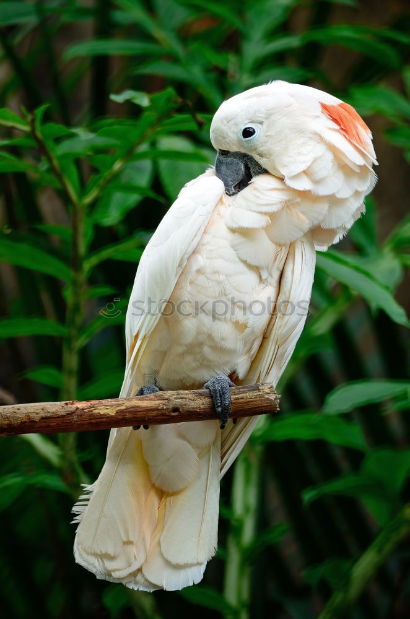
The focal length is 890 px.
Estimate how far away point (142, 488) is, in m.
0.771
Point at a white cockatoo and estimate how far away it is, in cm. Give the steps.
Position in the image: (218, 319)
Edges: (118, 579), (311, 89)
Apparent size = √((311 − 118)² + (579 − 89)²) = 527 px
True size ≈ 44.0 cm
Distance = focal length × true size / apparent size = 890 × 44.0 / 527 = 74.3 cm
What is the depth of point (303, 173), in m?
0.723
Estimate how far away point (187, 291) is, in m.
0.736
